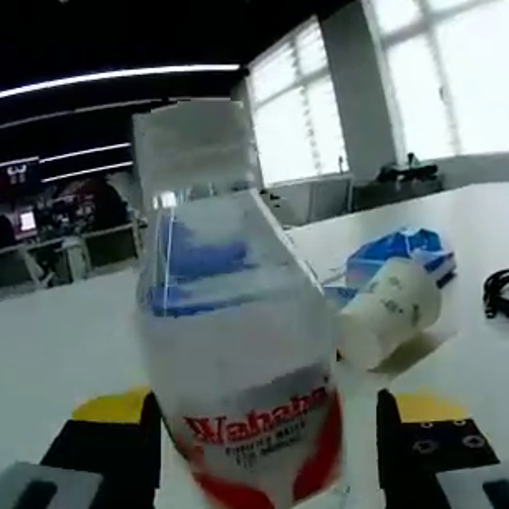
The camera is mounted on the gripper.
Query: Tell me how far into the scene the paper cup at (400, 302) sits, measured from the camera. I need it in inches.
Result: Close to 10.3 in.
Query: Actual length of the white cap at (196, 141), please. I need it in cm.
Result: Looks like 3.0 cm.
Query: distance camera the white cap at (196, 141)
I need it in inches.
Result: 3.1 in.
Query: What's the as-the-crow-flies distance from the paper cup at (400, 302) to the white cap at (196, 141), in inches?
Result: Straight line: 9.0 in.
